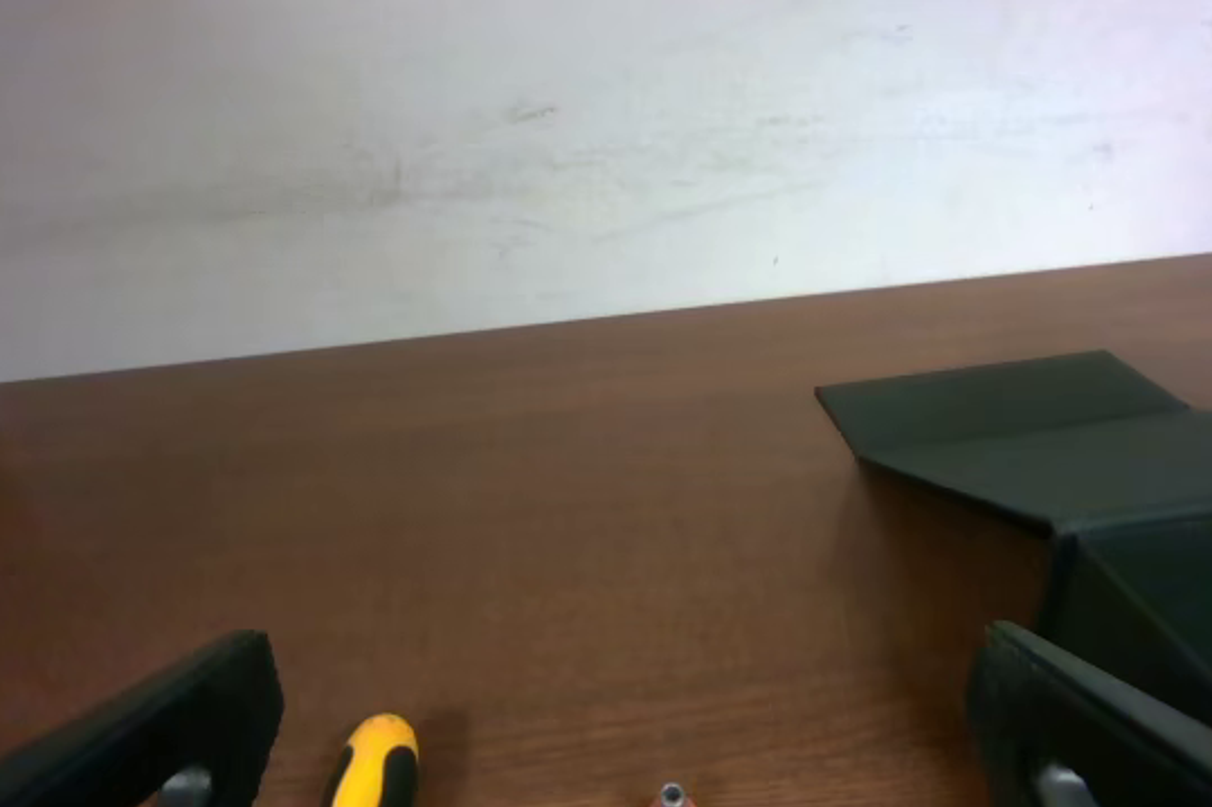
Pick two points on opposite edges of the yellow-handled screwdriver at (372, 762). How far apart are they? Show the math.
True size ≈ 2.5 cm
Edges: (340, 762), (417, 762)
Apparent size = 417 - 340 = 77 px
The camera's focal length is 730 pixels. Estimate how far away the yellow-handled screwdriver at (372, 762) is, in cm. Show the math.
Depth = focal length * true size / apparent size = 730 * 2.5 / 77 = 23.7 cm
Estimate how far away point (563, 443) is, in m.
0.46
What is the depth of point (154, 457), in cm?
49.3
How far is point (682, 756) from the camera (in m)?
0.27
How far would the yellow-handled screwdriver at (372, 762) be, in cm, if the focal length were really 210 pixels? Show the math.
Depth = focal length * true size / apparent size = 210 * 2.5 / 77 = 6.8 cm
